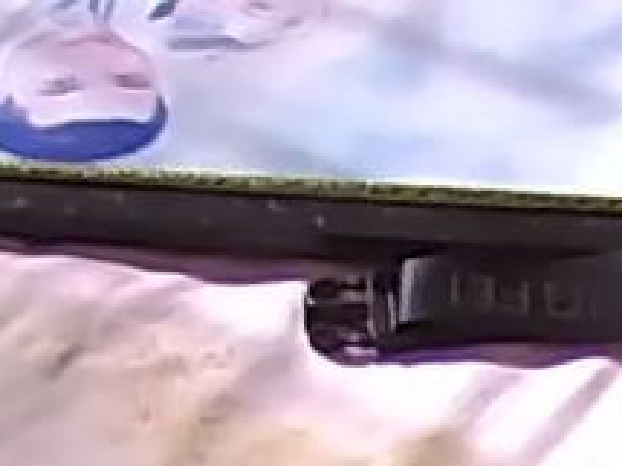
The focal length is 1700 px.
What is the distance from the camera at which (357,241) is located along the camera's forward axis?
769mm

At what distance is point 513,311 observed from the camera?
2.403ft

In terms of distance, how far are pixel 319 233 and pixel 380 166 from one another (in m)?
0.11

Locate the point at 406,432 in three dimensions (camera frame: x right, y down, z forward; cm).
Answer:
(3.8, 7.9, 66.5)

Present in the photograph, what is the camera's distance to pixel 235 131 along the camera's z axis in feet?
2.81

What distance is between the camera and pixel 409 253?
763 millimetres

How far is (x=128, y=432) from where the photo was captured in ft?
2.25

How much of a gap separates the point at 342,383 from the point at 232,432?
5.2cm

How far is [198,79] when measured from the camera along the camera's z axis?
909 millimetres

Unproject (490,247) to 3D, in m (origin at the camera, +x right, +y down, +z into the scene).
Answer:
(0.079, 0.007, 0.753)

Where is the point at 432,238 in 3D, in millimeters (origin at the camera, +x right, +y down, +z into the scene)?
(54, 3, 762)

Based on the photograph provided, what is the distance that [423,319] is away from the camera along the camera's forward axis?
728 mm

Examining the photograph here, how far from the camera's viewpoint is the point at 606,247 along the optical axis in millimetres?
743

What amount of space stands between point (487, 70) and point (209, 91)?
14.6 centimetres

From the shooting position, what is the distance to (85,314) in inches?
29.11
